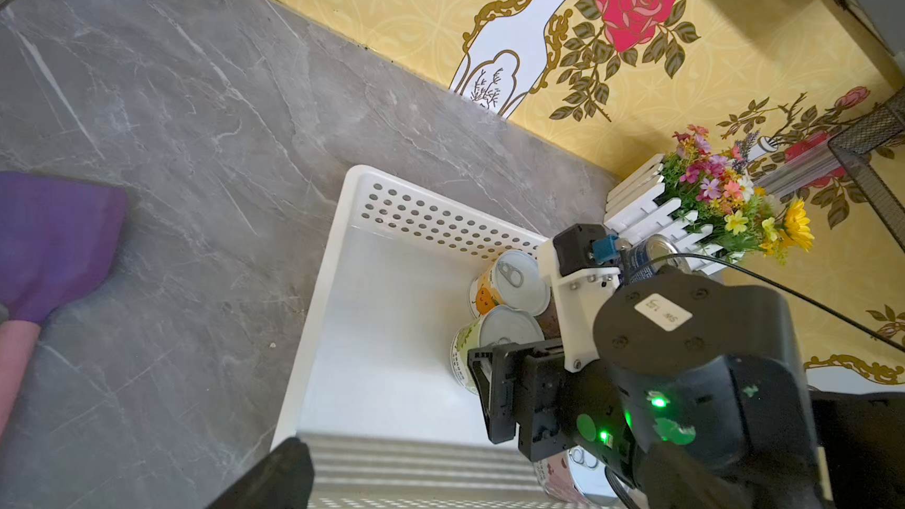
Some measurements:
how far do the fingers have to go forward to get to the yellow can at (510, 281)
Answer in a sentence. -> To be level with the yellow can at (510, 281), the gripper must still advance 27.2 cm.
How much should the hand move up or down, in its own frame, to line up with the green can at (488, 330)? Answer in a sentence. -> The gripper's vertical error to the green can at (488, 330), expressed in its own frame, is 12.2 cm down.
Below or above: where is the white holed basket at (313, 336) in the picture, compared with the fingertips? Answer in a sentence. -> The white holed basket at (313, 336) appears above the fingertips in the picture.
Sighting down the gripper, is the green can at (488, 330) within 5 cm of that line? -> Nope
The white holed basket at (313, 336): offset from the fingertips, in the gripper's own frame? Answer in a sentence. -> The TCP reaches the white holed basket at (313, 336) after a tool-frame translation of 10.9 cm to the left, 6.6 cm down and 13.3 cm forward.
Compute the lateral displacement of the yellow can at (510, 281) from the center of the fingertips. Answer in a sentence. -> To line the gripper up with the yellow can at (510, 281), it needs to move 4.3 cm to the right.
